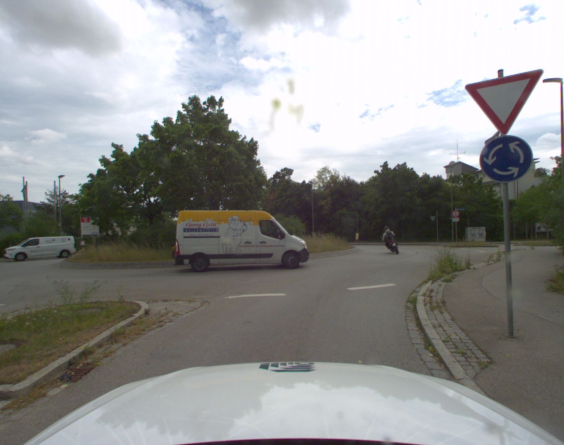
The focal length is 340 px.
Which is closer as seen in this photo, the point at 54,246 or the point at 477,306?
the point at 477,306

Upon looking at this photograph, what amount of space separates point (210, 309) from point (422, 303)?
4242 millimetres

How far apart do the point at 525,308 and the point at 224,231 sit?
10.2 meters

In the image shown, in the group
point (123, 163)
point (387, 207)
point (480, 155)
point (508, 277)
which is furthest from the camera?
point (387, 207)

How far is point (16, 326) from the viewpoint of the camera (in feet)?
17.5

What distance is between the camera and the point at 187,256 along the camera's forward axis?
13338 millimetres

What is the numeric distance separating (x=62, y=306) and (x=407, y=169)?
3690 centimetres

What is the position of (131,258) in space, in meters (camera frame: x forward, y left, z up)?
(17.03, 7.62, -1.81)

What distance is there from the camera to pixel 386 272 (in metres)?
11.9

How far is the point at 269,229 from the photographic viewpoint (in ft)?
44.9

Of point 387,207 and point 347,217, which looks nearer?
point 387,207

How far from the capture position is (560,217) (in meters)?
7.75

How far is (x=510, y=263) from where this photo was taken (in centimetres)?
1236

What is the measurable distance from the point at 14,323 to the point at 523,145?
793 cm

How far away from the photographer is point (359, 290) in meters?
8.53

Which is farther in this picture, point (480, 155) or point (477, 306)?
point (477, 306)

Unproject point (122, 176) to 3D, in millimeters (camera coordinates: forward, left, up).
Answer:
(22330, 10520, 2949)

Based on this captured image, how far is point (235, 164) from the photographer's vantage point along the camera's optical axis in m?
18.2

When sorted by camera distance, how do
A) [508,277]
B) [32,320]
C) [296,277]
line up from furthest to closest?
[296,277] > [508,277] > [32,320]

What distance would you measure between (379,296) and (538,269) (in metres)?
6.27

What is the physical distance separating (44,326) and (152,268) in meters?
9.96

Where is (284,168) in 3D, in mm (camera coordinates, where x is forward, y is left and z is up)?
(62554, -428, 9796)

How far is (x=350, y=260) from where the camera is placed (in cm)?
1638
